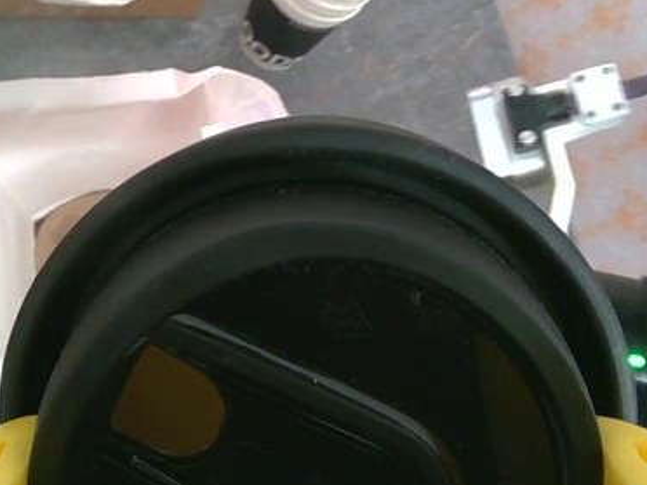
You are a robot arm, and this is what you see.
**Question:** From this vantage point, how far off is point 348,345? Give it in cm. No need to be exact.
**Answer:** Looks like 8 cm.

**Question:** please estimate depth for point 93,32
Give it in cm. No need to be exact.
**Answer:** It's roughly 56 cm from the lens.

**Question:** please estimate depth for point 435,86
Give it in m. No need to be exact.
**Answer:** Somewhere near 0.71 m.

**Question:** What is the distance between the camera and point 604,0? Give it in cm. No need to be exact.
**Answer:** The camera is 73 cm from point 604,0.

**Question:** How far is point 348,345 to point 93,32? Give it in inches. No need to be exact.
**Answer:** I get 22 in.

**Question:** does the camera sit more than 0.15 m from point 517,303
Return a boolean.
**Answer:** false

